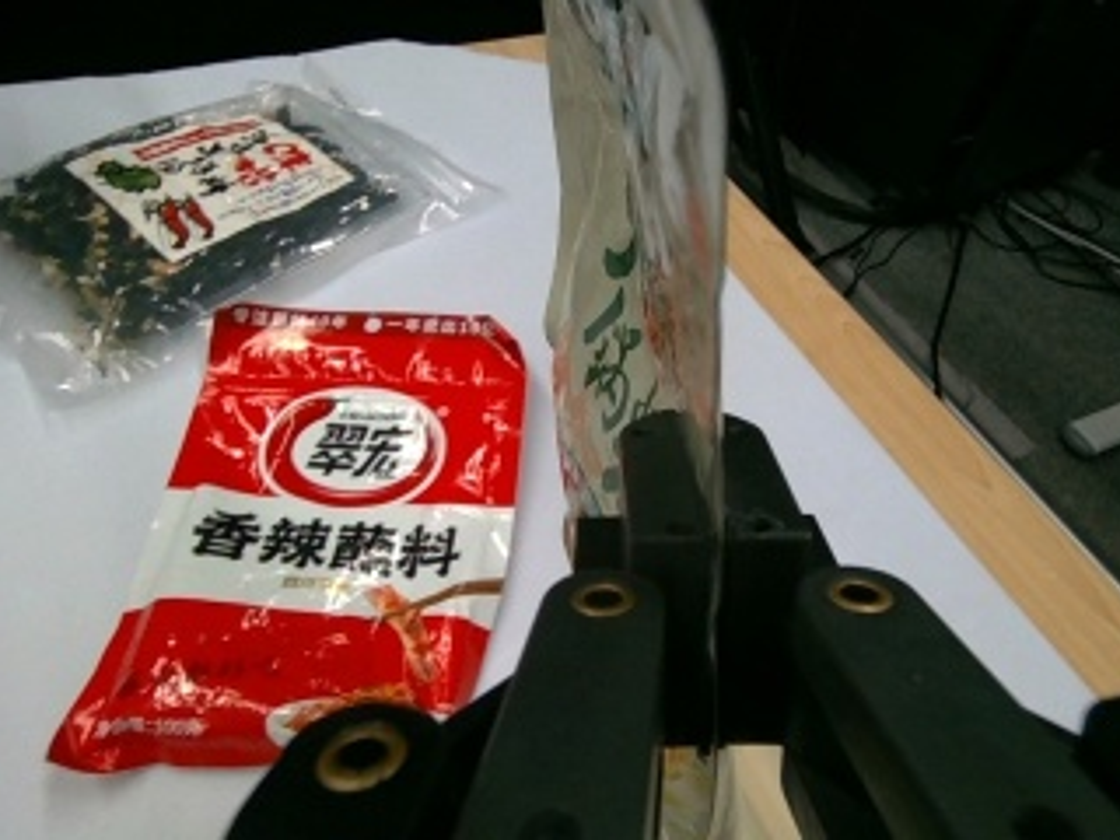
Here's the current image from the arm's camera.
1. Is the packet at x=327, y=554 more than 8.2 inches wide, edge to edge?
No
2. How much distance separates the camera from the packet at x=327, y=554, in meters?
0.325 meters
